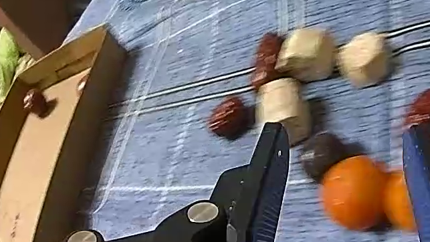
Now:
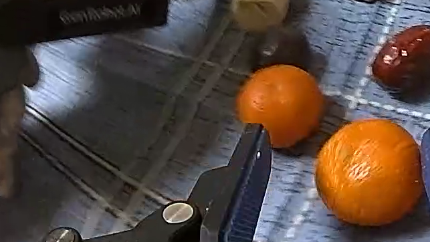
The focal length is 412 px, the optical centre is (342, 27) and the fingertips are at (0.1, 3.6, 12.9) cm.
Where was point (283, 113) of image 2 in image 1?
[356, 202]
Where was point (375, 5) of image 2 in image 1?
[382, 85]
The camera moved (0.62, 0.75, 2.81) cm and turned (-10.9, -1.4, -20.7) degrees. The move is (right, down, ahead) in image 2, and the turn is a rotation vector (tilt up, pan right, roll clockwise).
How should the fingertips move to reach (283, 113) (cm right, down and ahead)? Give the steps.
In image 1: (356, 202)
Lens distortion: too large to triangulate
Estimated depth ≈ 14.3 cm
Right of the camera = (x - centre x) * depth / focal length = (283 - 342) * 14.3 / 412 = -2.0 cm
Down from the camera = (y - centre y) * depth / focal length = (113 - 27) * 14.3 / 412 = 3.0 cm
Offset = (right, down, depth) - fingertips = (-2.0, 3.0, 14.3) - (0.1, 3.6, 12.9) = (-2.1, -0.6, 1.4) cm
If I closed now, would that point be between the fingertips? maybe
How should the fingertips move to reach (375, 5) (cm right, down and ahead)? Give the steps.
In image 1: (382, 85)
Lens distortion: too large to triangulate
Estimated depth ≈ 19.3 cm
Right of the camera = (x - centre x) * depth / focal length = (375 - 342) * 19.3 / 412 = 1.5 cm
Down from the camera = (y - centre y) * depth / focal length = (5 - 27) * 19.3 / 412 = -1.0 cm
Offset = (right, down, depth) - fingertips = (1.5, -1.0, 19.3) - (0.1, 3.6, 12.9) = (1.4, -4.6, 6.4) cm
If I closed now, would that point be between the fingertips? no
